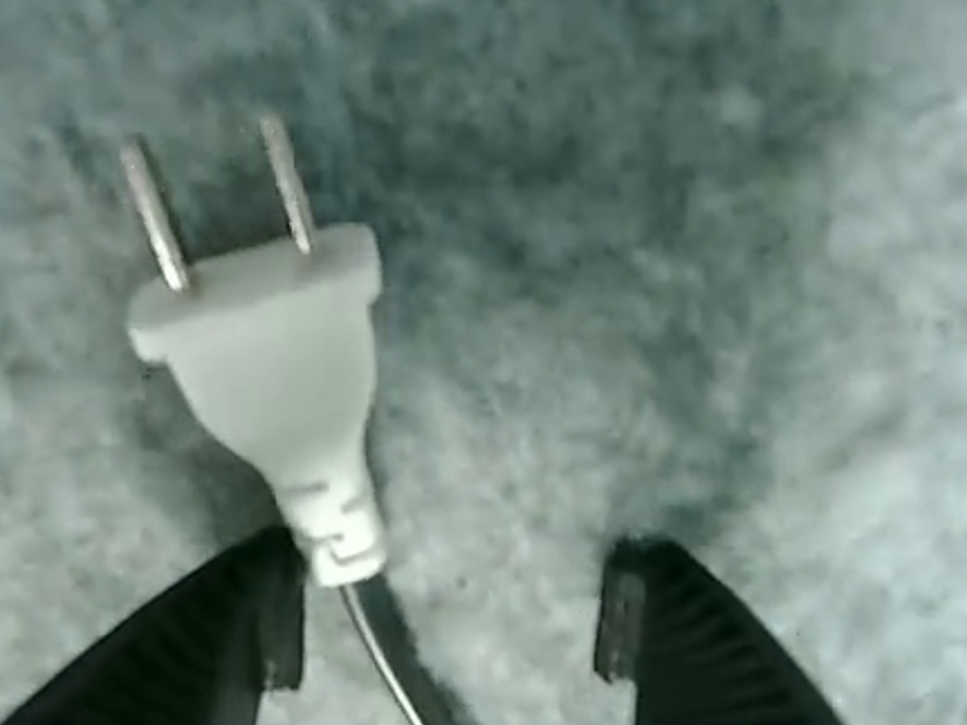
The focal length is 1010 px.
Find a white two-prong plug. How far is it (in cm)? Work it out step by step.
Position in the image: (263, 335)
Edge pixels: (143, 357), (374, 348)
Size in the image = √((374 - 143)² + (357 - 348)²) = 231 px
Physical size ≈ 2.2 cm
Distance from the camera = focal length × physical size / size in the image = 1010 × 2.2 / 231 = 9.6 cm
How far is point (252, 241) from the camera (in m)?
0.103
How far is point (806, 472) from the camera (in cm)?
11.7
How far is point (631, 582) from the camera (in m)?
0.112
